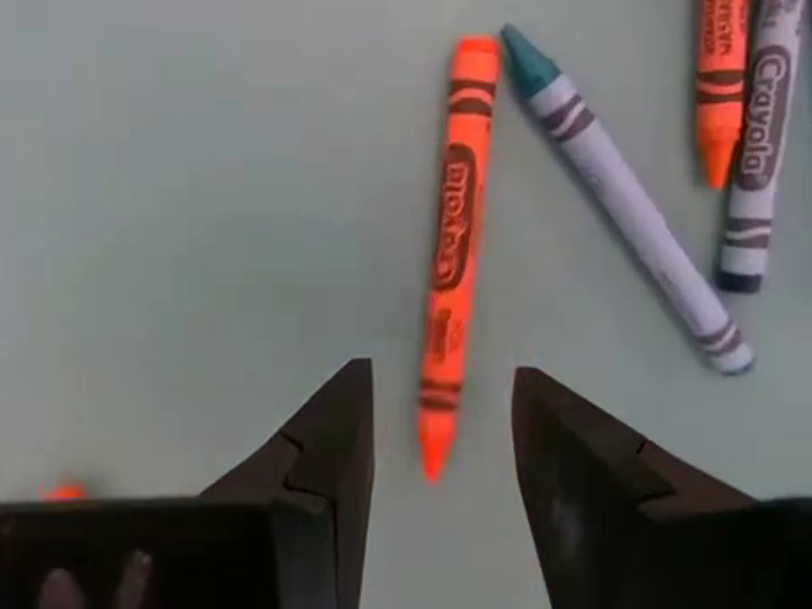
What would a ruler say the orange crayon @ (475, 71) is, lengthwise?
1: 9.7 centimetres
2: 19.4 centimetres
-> 1
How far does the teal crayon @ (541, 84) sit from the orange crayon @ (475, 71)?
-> 1.4 centimetres
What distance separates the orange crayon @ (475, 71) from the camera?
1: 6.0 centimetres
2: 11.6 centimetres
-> 2
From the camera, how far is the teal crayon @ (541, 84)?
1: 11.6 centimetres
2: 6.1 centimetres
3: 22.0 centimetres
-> 1
